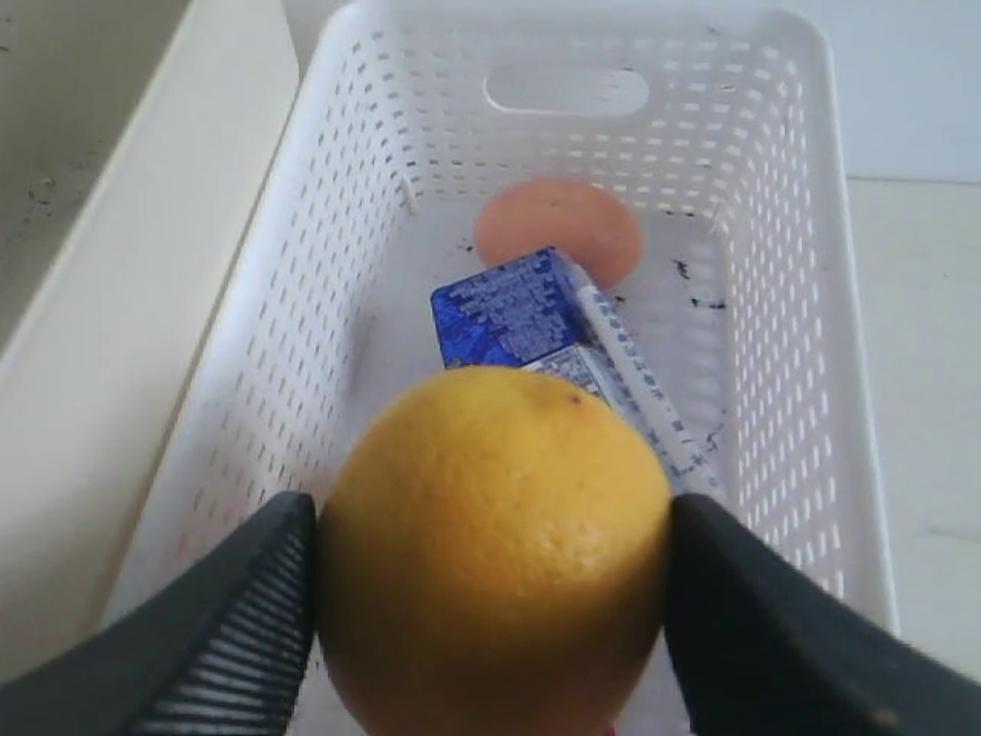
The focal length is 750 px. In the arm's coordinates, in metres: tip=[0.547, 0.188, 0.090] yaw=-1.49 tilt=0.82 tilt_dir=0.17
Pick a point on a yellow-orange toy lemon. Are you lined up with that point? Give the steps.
Yellow-orange toy lemon: at (491, 508)
Where the gripper would land if it went straight down: (497, 551)
Error right in the image ≈ 0.001 m
Error up in the image ≈ 0.000 m
Image right, in the arm's axes = (cos(yaw), sin(yaw)) = (cos(-1.49), sin(-1.49)) = (0.081, -0.997)
Image up, in the arm's axes = (-sin(yaw), cos(yaw)) = (0.997, 0.081)
Move = error right × image right + error up × image up = 0.001 × (0.081, -0.997) + 0.000 × (0.997, 0.081) = (0.000, -0.001) m
Target = tip + move = (0.547, 0.188) + (0.000, -0.001) = (0.547, 0.187) m
Distance to move = √(0.000² + (-0.001)²) = 0.001 m
Lined up (within 0.02 m)? 0.001 < 0.02, so yes
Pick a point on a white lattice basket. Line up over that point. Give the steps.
White lattice basket: at (767, 307)
Where the gripper would land if it went straight down: (497, 551)
Error right in the image ≈ 0.074 m
Error up in the image ≈ 0.084 m
Image right, in the arm's axes = (cos(yaw), sin(yaw)) = (cos(-1.49), sin(-1.49)) = (0.081, -0.997)
Image up, in the arm's axes = (-sin(yaw), cos(yaw)) = (0.997, 0.081)
Move = error right × image right + error up × image up = 0.074 × (0.081, -0.997) + 0.084 × (0.997, 0.081) = (0.090, -0.067) m
Target = tip + move = (0.547, 0.188) + (0.090, -0.067) = (0.637, 0.121) m
Distance to move = √(0.090² + (-0.067)²) = 0.112 m
Already lined up (within 0.02 m)? 0.112 ≥ 0.02, so no
